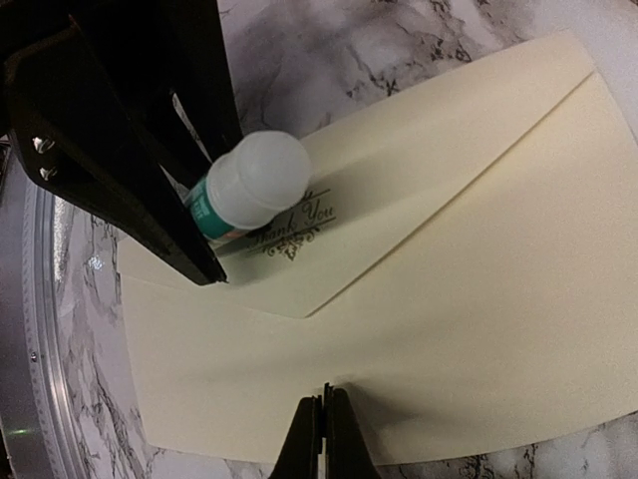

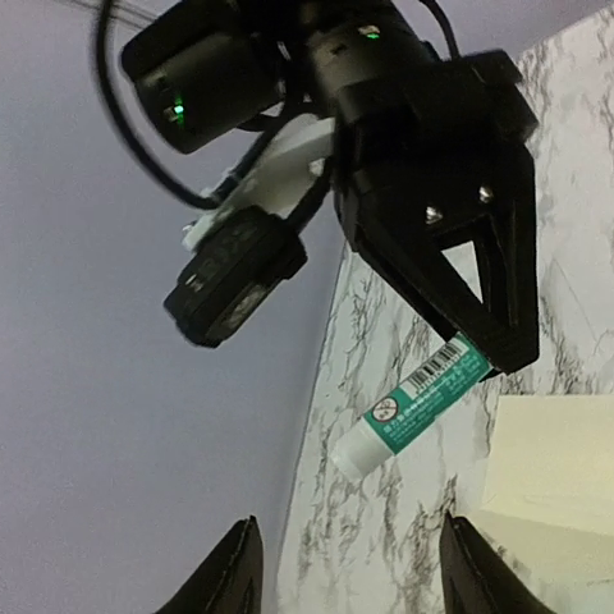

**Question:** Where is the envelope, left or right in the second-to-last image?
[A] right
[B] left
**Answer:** [A]

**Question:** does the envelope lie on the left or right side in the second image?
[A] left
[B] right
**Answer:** [B]

